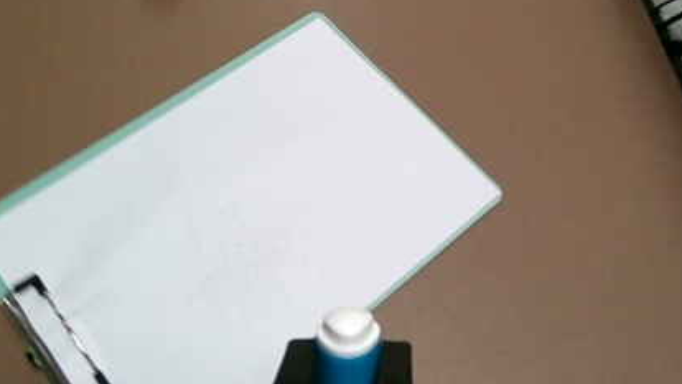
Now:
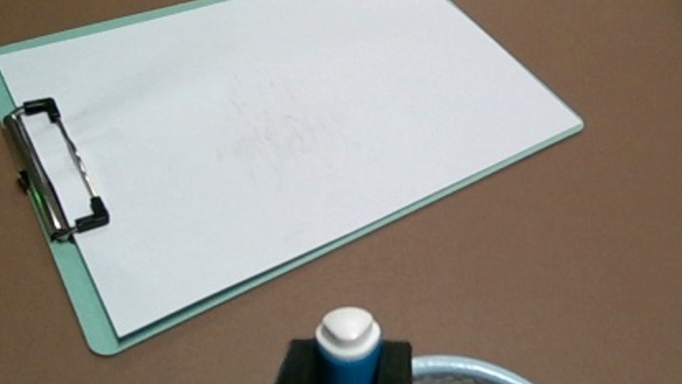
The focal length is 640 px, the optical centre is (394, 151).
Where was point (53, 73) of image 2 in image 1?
[28, 239]
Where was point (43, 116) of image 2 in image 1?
[32, 291]
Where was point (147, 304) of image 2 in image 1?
out of view
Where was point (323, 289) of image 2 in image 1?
out of view
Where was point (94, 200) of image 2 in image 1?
[97, 373]
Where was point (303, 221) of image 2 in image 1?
[269, 354]
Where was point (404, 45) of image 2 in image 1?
[335, 133]
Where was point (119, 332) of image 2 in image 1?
out of view
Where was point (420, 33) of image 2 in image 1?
[349, 115]
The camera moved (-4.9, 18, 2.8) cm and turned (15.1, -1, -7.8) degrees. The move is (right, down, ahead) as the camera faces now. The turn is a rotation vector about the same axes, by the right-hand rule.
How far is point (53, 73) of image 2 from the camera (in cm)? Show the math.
Match in image 1: (28, 239)
Lens distortion: small
Without the rotation = (28, 239) rotated by (-15.1, 1, 7.8) degrees = (-1, 365)
Shift in y = 365 - 73 = 292 px
Pixels from centre = 365 - 151 = 214 px
Depth = (focal length * move down - pixels from centre * move ahead) / shift = (640 * 18 - 214 * 2.8) / 292 = (11520 - 599.2) / 292 = 10920.8 / 292 = 37.4 cm
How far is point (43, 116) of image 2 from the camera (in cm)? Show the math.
Match in image 1: (32, 291)
Lens distortion: small
Without the rotation = (32, 291) rotated by (-15.1, 1, 7.8) degrees = (-13, 424)
Shift in y = 424 - 116 = 308 px
Pixels from centre = 424 - 151 = 273 px
Depth = (focal length * move down - pixels from centre * move ahead) / shift = (640 * 18 - 273 * 2.8) / 308 = (11520 - 764.4) / 308 = 10755.6 / 308 = 34.9 cm
